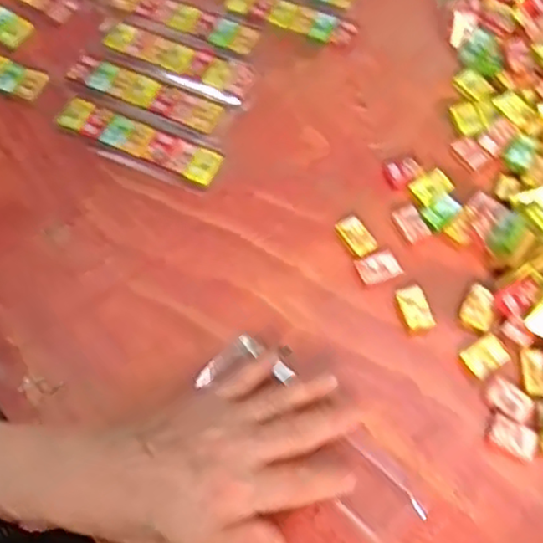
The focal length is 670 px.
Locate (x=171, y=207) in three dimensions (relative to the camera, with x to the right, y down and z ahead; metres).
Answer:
(-0.067, -0.043, 0.450)

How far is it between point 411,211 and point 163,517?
244mm

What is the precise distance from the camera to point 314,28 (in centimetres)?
50.6

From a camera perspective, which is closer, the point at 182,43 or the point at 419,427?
the point at 419,427

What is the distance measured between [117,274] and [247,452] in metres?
0.15

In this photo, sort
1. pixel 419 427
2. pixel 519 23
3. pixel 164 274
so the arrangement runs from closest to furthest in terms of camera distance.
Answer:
pixel 419 427 < pixel 164 274 < pixel 519 23

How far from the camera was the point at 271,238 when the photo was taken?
44.3cm

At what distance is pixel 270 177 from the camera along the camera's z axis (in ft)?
1.50

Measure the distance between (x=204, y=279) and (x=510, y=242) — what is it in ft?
0.63

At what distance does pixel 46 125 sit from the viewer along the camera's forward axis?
0.47m

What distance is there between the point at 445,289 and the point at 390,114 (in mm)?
143

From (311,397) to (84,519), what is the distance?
13.2 centimetres

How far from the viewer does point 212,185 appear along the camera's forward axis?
0.45 metres

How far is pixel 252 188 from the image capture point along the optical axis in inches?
17.88

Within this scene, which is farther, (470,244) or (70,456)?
(470,244)

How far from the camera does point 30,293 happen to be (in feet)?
1.38

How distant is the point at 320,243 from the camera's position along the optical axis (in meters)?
0.44

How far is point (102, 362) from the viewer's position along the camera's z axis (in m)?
0.40

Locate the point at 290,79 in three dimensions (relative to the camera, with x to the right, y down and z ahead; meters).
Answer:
(0.014, -0.141, 0.491)

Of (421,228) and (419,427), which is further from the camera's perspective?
(421,228)

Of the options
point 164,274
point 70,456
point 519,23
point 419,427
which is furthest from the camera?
point 519,23

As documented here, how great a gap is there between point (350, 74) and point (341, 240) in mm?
143

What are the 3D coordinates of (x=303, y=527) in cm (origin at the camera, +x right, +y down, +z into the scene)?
(1.7, 13.7, 36.7)
